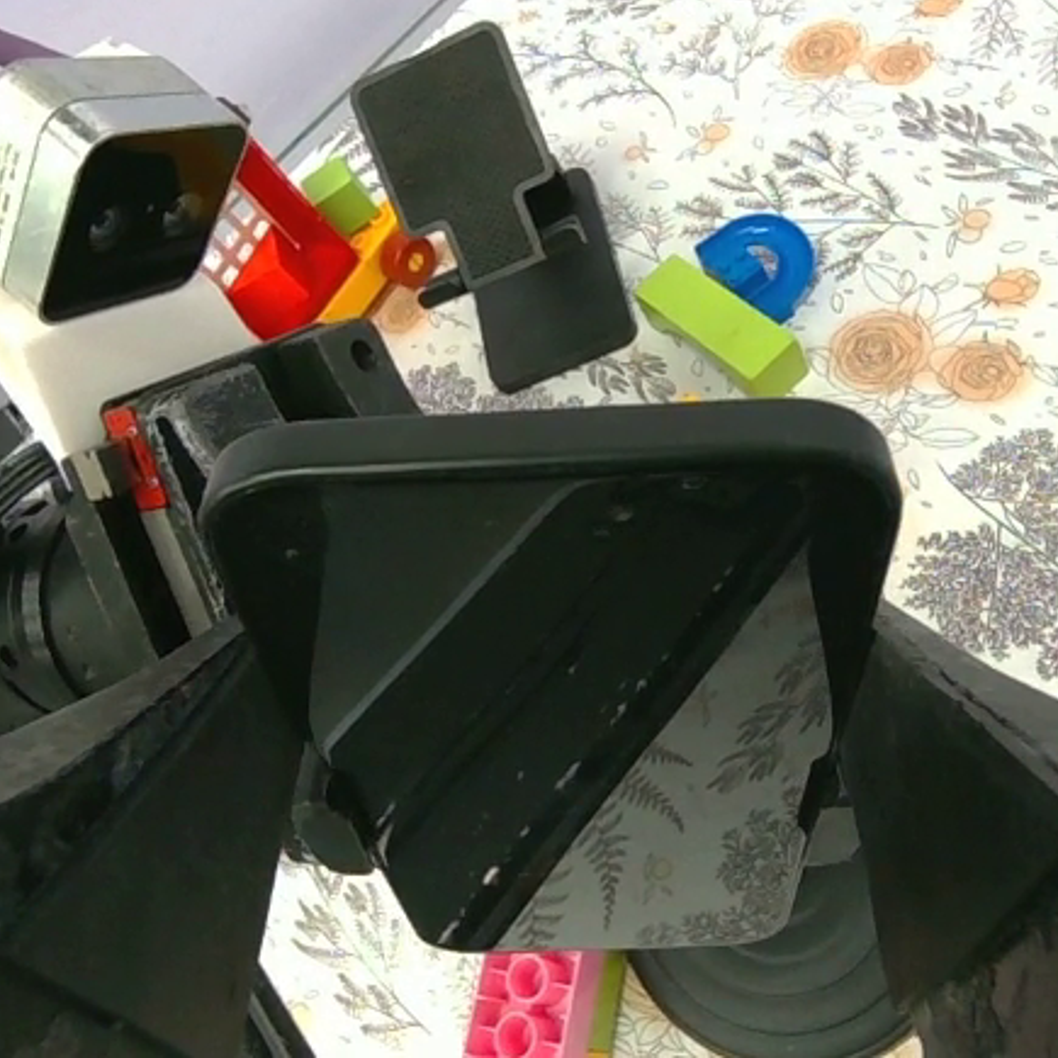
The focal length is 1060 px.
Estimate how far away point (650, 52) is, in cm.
55.5
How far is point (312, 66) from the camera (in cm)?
71.1
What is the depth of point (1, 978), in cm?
6.9
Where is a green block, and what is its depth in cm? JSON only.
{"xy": [696, 310], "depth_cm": 42.9}
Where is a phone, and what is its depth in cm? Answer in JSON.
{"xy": [502, 572], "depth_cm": 11.2}
